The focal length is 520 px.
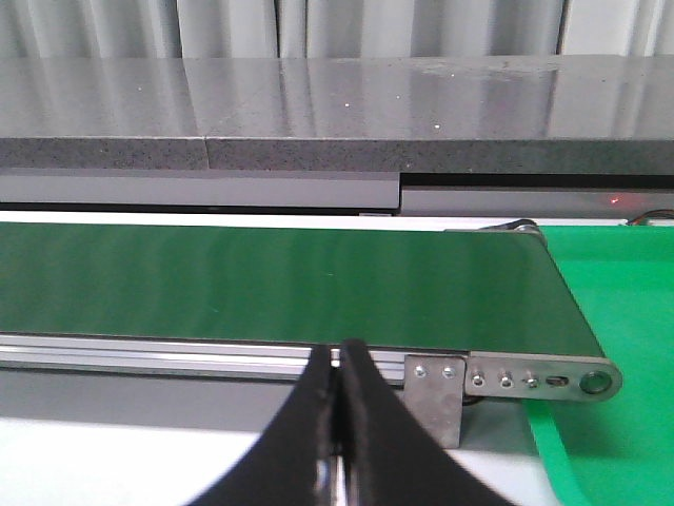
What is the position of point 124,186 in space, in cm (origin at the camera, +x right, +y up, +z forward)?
(-25.3, 6.6, 63.2)

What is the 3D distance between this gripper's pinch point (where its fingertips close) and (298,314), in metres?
0.210

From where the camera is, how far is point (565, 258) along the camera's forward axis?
50.5 centimetres

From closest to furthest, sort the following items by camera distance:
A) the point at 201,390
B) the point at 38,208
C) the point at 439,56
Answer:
the point at 201,390 → the point at 38,208 → the point at 439,56

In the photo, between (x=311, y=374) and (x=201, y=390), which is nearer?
(x=311, y=374)

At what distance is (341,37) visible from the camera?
116.0 centimetres

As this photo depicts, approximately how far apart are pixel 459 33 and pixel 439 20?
0.052 meters

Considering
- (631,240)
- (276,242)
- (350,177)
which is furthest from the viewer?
(350,177)

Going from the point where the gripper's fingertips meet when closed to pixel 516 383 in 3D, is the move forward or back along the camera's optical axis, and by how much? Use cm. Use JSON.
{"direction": "forward", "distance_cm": 16.9}

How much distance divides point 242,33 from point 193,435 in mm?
1035

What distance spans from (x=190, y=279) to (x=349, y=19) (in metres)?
0.943

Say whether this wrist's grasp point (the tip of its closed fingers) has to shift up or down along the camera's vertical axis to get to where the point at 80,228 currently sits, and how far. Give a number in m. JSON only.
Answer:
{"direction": "up", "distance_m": 0.043}

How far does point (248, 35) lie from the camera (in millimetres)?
1171

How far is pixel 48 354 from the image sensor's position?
1.037 feet

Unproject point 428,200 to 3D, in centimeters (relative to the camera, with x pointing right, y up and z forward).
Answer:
(11.2, 4.7, 61.4)

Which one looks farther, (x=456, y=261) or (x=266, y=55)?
(x=266, y=55)

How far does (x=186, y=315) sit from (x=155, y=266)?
0.074 m

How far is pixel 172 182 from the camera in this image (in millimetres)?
625

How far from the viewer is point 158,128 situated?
624mm

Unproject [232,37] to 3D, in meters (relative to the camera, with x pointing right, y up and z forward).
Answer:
(-0.231, 0.461, 1.185)

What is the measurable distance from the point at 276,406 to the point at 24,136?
1.526 feet

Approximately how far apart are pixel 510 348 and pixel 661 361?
0.167 metres

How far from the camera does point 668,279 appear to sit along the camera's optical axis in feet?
1.548

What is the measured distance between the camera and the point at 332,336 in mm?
304

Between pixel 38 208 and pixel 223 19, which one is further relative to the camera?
pixel 223 19

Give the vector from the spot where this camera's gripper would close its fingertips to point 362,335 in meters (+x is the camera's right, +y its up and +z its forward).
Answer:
(0.014, -0.024, 0.188)

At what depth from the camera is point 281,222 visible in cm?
60.7
